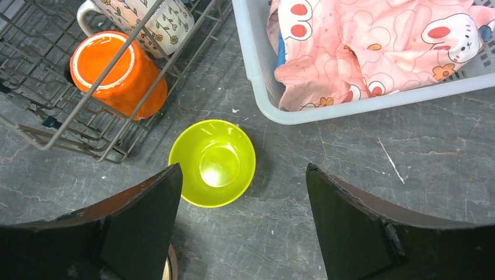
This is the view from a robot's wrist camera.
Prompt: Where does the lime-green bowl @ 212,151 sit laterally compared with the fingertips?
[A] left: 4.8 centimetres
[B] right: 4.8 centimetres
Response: [A] left: 4.8 centimetres

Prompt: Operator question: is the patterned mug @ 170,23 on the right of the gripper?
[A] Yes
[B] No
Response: [B] No

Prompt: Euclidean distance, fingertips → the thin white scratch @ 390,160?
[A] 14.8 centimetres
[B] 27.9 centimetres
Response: [B] 27.9 centimetres

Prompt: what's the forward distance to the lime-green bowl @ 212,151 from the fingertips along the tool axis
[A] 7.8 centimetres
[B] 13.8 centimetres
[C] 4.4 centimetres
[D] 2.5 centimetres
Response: [B] 13.8 centimetres

